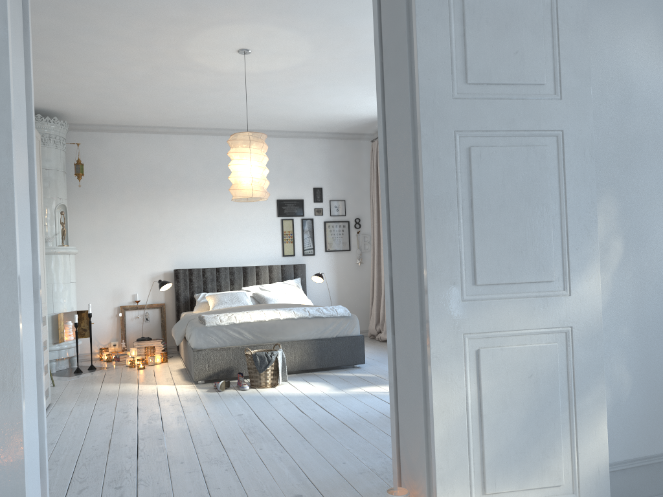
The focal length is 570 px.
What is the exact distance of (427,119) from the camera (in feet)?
6.60

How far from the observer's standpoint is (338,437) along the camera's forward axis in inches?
135

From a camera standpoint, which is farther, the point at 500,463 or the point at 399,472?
the point at 399,472

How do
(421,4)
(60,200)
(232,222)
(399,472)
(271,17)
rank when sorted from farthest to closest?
(232,222)
(60,200)
(271,17)
(399,472)
(421,4)

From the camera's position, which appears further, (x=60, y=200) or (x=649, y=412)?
(x=60, y=200)

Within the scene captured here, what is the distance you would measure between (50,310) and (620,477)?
18.4 ft

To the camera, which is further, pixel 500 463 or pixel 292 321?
pixel 292 321

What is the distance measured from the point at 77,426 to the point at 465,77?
341 cm

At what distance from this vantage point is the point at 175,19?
4077 millimetres

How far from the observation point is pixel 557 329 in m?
2.08

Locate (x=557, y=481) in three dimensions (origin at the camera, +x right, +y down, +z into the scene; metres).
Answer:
(0.81, 0.80, 2.07)

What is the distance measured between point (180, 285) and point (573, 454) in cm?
569

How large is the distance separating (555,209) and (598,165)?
0.42m

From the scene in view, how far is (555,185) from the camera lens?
2.10m

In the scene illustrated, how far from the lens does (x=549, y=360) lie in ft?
6.81

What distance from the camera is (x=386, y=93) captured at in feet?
7.46

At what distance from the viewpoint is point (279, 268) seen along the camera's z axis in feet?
24.5

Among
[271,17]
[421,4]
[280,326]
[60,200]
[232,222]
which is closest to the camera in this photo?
[421,4]

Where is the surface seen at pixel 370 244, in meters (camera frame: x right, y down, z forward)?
(0.54, -0.20, 8.03)

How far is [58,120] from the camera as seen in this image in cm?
625

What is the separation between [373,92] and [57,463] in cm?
452

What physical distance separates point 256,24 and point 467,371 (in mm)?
3235

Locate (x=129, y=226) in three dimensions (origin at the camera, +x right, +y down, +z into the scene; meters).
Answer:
(-2.48, -0.40, 7.04)
